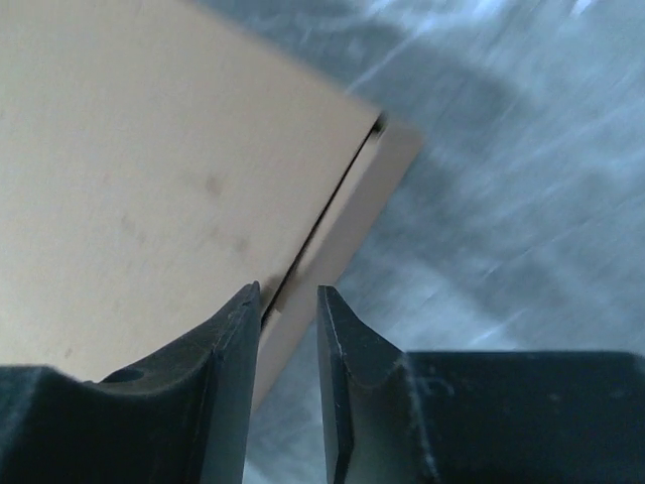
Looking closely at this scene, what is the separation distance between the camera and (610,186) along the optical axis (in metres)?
0.164

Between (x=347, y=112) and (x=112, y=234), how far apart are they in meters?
0.111

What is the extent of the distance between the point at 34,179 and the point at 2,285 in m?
0.065

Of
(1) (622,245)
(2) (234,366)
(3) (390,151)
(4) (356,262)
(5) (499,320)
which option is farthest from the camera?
(4) (356,262)

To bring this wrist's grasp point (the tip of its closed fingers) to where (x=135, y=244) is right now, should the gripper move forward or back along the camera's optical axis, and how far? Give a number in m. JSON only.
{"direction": "forward", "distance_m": 0.024}

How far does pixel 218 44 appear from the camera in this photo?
0.475 ft

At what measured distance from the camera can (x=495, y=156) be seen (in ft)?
0.581

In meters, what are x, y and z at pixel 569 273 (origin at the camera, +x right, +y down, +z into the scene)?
(0.097, 0.012, 0.175)

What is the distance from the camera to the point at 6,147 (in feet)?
0.653

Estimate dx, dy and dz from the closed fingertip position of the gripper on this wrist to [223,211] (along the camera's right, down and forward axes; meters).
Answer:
(-0.024, -0.029, 0.004)

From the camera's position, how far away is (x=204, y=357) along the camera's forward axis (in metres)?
0.082

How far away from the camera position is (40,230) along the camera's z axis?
19.7 centimetres

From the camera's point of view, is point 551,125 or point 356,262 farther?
point 356,262

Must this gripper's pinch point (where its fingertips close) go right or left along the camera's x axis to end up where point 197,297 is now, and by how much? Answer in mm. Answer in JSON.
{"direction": "left", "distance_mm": 36}

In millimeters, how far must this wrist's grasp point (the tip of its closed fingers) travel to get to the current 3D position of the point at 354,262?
68

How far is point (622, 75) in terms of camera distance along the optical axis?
0.511ft

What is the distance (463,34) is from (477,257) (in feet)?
0.295

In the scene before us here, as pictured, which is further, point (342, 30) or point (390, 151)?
point (342, 30)

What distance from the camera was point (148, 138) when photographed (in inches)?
6.38

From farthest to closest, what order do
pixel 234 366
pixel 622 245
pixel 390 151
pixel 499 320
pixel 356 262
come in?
pixel 356 262, pixel 499 320, pixel 622 245, pixel 390 151, pixel 234 366

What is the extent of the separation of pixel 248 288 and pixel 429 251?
0.093 m

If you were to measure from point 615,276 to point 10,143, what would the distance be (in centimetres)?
26.5

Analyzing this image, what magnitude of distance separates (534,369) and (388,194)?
0.157 metres

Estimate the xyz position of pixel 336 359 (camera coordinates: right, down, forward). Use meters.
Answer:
(0.002, 0.023, 0.084)

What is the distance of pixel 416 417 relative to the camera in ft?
0.112

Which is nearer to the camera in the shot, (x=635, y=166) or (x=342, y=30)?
(x=635, y=166)

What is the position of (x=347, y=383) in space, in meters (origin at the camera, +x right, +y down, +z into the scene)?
(0.004, 0.021, 0.065)
